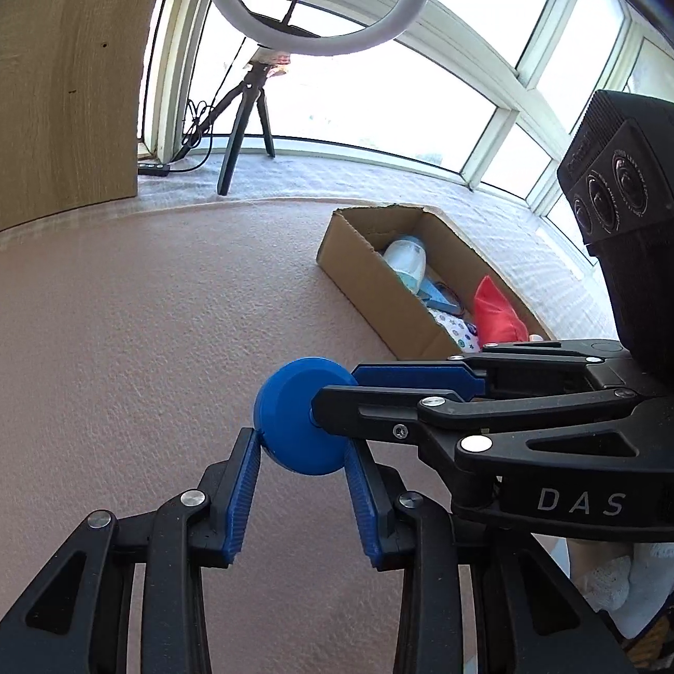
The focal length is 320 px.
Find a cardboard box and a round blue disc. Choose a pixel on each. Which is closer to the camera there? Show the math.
Cardboard box: at (350, 258), depth ≈ 28.1 cm
Round blue disc: at (295, 443), depth ≈ 11.6 cm
Compare the depths: 11.6 < 28.1
Closer to the camera: round blue disc
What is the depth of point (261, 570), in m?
0.154
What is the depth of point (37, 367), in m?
0.178
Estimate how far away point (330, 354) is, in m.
0.262
